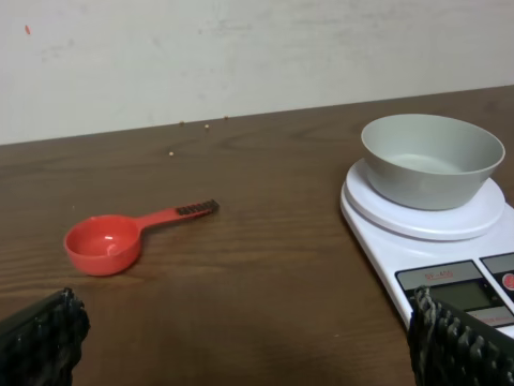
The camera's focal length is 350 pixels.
(1) Suppose the picture is shown in a mirror. Does the grey display strip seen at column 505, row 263 then appear on the right?
Solution: no
(2) Where would you grab the grey display strip, its left or right side, to pull it out toward the nearest side edge of the image?
Solution: right
(3) If x were measured leftward from the right edge, which of the white scale seen at column 469, row 250 and the image centre would have the higher x, the object or the centre?
Solution: the centre
